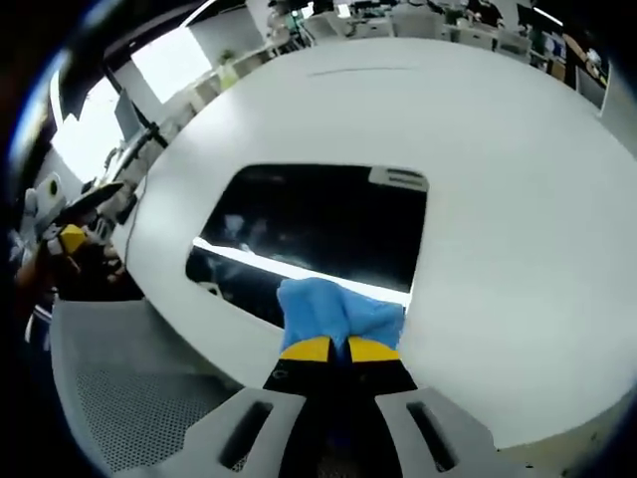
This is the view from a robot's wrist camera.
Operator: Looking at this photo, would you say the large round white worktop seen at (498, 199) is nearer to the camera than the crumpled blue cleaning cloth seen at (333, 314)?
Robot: no
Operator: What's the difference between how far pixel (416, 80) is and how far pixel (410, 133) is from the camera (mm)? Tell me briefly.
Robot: 72 millimetres farther.
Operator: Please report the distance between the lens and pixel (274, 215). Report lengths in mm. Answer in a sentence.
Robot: It's 193 millimetres away.
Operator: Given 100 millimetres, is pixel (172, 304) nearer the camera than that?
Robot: no
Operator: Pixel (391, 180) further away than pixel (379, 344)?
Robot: yes
